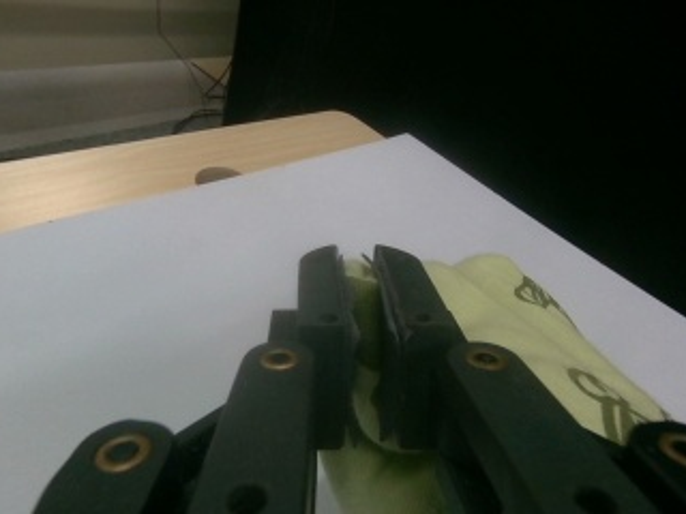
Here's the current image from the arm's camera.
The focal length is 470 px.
Seen from the camera, of the spot at (575, 106) and the spot at (76, 82) the further one is the spot at (76, 82).
Seen from the camera, of the spot at (202, 91) and the spot at (365, 148) the further one is the spot at (202, 91).
Seen from the camera, of the spot at (241, 131) and the spot at (116, 249) the further one is the spot at (241, 131).
